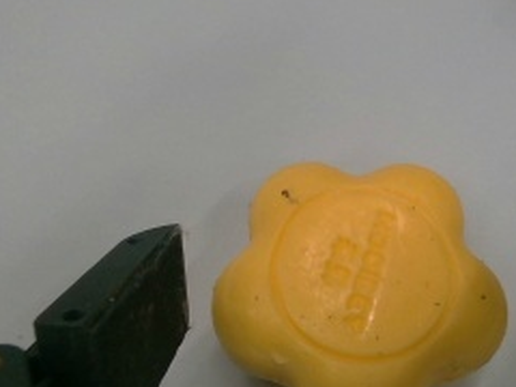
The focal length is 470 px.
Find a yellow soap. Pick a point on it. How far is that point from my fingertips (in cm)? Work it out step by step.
Where the fingertips would meet: at (353, 254), depth: about 11.4 cm
Yellow soap: at (360, 304), depth: about 9.4 cm
Ahead = object depth - fingertip depth = 9.4 - 11.4 = -2.0 cm
Right of the fingertips: about 0.0 cm
Down from the fingertips: about 0.9 cm
Total distance = sqrt(ahead^2 + right^2 + down^2) = sqrt((-2.0)^2 + 0.0^2 + 0.9^2) = 2.2 cm
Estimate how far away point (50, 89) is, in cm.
15.9
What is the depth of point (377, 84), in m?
0.16
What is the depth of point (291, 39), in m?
0.17
